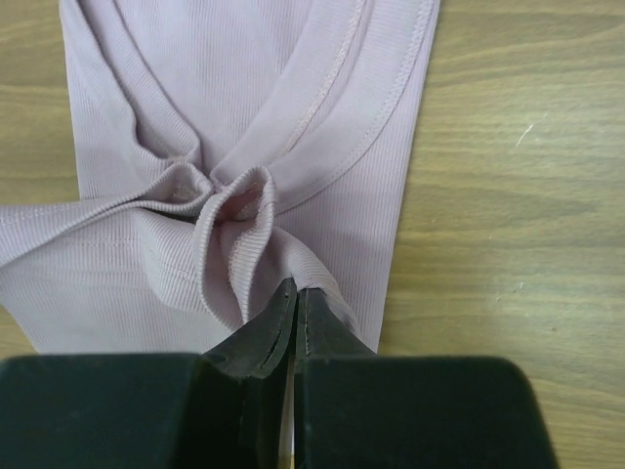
Which one is more distant from the lens: the point at (575, 183) or the point at (167, 106)? Answer in a sentence.
Answer:
The point at (167, 106) is the more distant one.
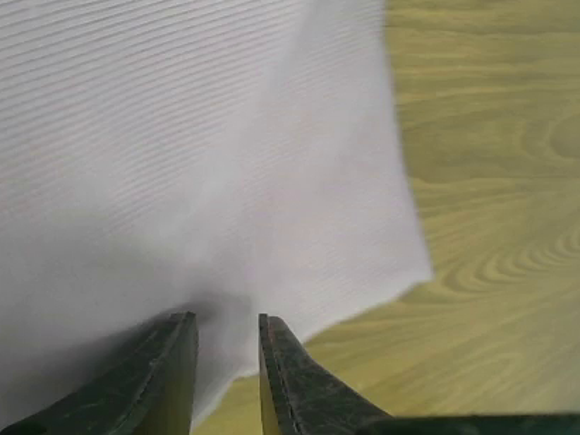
Which one is more distant from the lens: the point at (340, 397) or the point at (560, 43)? Answer in a sentence.
Answer:
The point at (560, 43) is the more distant one.
